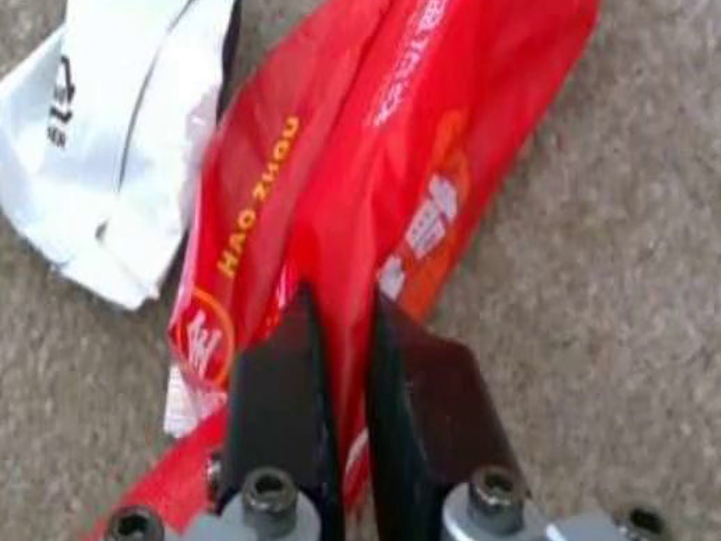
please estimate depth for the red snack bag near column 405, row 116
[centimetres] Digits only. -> 13.5
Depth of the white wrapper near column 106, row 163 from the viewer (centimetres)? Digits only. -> 16.4
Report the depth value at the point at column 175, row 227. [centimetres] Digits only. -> 16.0
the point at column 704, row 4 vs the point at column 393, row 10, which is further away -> point at column 704, row 4
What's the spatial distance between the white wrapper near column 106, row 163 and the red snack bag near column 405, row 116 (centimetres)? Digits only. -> 7.7
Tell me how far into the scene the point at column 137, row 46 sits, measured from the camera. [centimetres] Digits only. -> 16.5
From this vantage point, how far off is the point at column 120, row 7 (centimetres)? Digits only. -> 16.7
